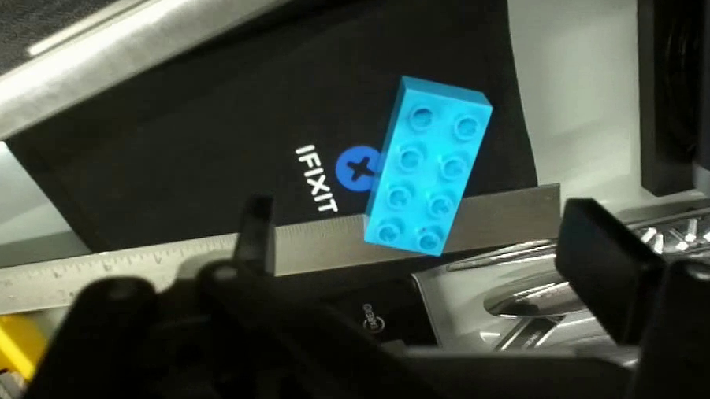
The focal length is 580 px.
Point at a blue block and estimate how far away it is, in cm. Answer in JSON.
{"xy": [441, 114], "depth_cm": 21.9}
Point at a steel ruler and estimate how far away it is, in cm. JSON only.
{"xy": [511, 216], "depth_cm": 24.1}
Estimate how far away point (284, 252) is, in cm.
25.1
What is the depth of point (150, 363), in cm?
11.1
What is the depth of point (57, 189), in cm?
24.1
